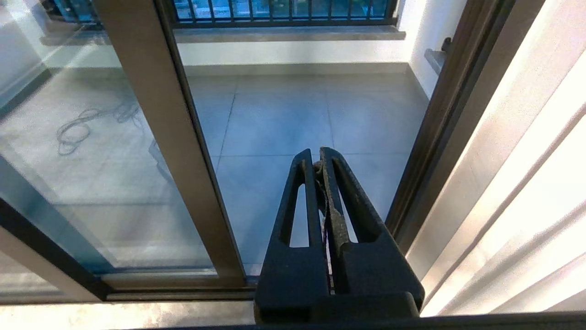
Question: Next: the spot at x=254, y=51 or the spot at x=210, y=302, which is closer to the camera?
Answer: the spot at x=210, y=302

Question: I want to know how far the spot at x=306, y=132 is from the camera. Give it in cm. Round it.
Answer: 167 cm

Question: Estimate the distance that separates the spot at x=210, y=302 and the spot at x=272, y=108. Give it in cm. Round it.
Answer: 116 cm

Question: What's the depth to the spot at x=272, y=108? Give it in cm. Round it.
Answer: 181 cm

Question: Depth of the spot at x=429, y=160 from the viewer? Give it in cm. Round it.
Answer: 61 cm

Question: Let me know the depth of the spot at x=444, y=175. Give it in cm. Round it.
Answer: 56 cm

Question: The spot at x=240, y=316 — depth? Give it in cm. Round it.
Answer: 97 cm

